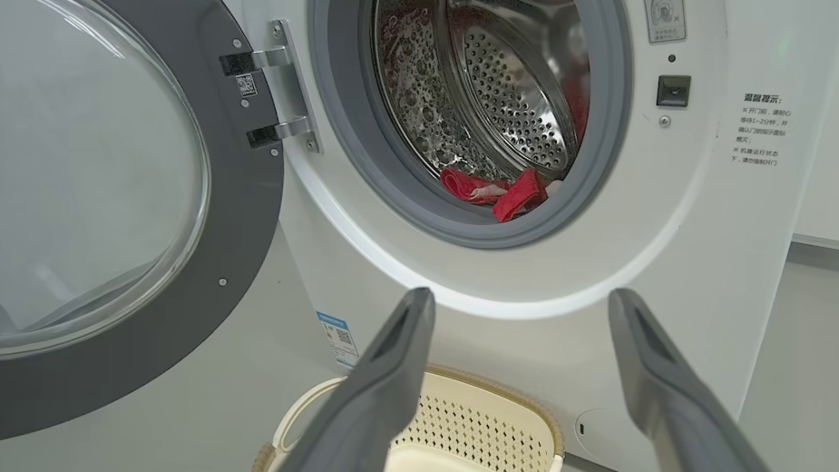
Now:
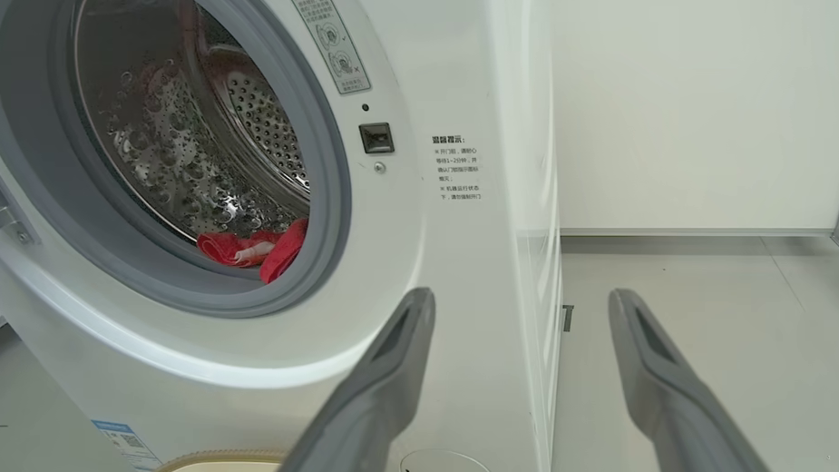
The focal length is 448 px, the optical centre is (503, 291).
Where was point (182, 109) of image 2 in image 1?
[426, 56]
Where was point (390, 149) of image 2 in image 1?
[683, 103]
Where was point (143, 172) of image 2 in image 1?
[396, 107]
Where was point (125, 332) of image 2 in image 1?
[368, 243]
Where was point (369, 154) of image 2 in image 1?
[659, 106]
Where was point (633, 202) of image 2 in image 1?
out of view
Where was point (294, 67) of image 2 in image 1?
[614, 13]
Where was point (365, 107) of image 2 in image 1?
[671, 58]
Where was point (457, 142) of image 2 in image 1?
[772, 102]
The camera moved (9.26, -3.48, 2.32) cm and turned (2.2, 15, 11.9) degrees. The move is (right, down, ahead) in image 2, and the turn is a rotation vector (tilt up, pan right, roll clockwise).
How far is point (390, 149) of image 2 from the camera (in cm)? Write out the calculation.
Same point in image 1: (683, 103)
Lens distortion: small
Corrected for the turn = (683, 103) rotated by (-2.2, -15, -11.9) degrees = (519, 114)
Shift in x = 519 - 390 = 129 px
Pixels from centre = 519 - 503 = 16 px
Depth = (focal length * move right - pixels from centre * move ahead) / shift = (448 * 9.26 - 16 * 2.32) / 129 = (4148.48 - 37.12) / 129 = 4111.36 / 129 = 31.9 cm
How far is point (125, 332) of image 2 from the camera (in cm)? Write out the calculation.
Same point in image 1: (368, 243)
Lens distortion: too large to triangulate
Estimated depth ≈ 46.5 cm
